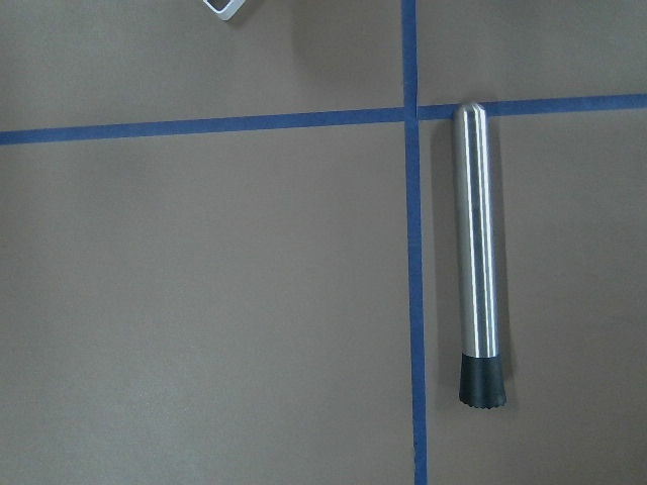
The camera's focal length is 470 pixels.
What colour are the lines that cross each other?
The lines are blue.
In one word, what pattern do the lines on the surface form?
Grid
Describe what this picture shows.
A metal rod with a black end lies on a flat grey-brown surface marked with crossing blue lines, and part of a white object shows at the top edge.
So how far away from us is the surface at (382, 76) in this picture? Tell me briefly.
From where the picture was taken, the surface at (382, 76) is about 13.1 in away.
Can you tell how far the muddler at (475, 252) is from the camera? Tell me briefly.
From the lens, the muddler at (475, 252) is about 12.9 in away.
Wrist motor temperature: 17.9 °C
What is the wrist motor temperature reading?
17.9 °C
